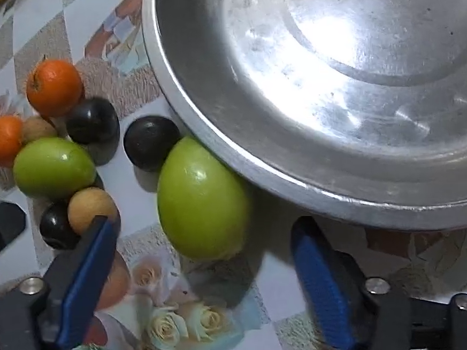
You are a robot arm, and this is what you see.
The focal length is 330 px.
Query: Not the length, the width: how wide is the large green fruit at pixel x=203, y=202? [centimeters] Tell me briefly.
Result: Something like 4.1 centimetres.
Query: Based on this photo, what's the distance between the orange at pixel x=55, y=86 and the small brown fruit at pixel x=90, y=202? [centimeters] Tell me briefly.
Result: About 7.4 centimetres.
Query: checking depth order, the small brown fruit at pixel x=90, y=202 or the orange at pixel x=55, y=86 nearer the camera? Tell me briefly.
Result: I'd say the small brown fruit.
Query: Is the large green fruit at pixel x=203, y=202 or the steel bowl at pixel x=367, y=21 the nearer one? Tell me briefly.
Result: Should be the large green fruit.
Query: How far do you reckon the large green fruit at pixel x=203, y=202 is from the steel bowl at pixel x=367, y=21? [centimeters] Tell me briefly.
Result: Looks like 11.3 centimetres.
